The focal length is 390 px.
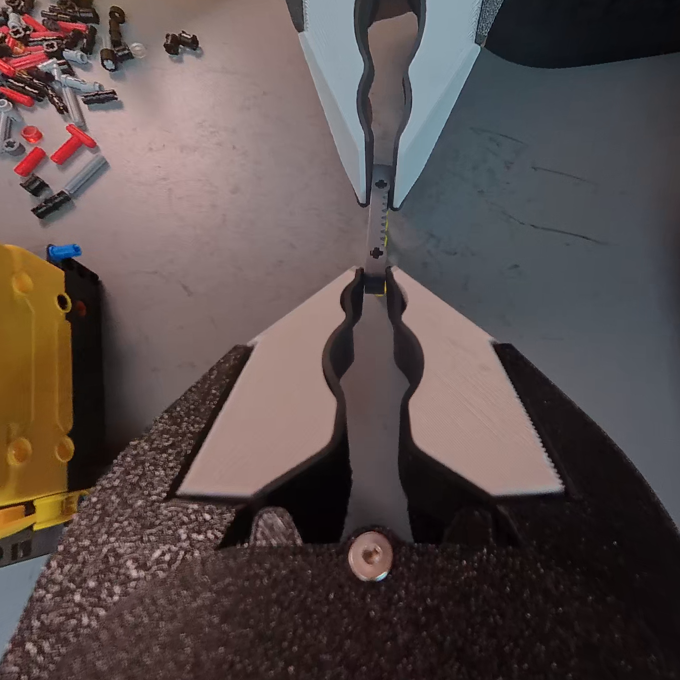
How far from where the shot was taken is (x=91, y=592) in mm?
59

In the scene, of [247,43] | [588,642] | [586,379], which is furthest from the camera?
[247,43]

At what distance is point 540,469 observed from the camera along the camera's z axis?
0.216ft

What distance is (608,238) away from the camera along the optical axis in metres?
0.183

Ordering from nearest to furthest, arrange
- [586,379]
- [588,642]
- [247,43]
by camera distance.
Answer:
[588,642] < [586,379] < [247,43]

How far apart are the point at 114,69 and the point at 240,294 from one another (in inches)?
5.92

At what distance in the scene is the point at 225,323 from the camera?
17.8cm

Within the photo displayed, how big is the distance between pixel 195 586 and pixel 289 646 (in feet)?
0.047

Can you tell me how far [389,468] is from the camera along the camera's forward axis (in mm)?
160

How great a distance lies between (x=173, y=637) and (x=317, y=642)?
0.055ft

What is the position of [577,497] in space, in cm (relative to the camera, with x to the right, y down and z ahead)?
(4.0, 2.6, 6.2)

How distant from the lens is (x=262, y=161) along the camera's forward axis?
0.652ft

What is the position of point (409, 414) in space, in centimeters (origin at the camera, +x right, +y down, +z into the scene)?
(1.5, 1.5, 7.9)

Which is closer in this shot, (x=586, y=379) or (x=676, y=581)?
(x=676, y=581)

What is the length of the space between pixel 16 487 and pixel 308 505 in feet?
0.281

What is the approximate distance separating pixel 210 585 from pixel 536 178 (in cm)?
22.2

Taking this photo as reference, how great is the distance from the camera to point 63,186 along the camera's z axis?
0.644ft

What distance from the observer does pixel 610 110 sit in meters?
0.203

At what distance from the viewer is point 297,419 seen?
7.9 cm

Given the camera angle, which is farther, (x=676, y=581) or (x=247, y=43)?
(x=247, y=43)

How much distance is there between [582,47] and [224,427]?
0.929ft

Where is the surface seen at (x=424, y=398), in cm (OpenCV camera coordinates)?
(1.9, 1.2, 8.1)
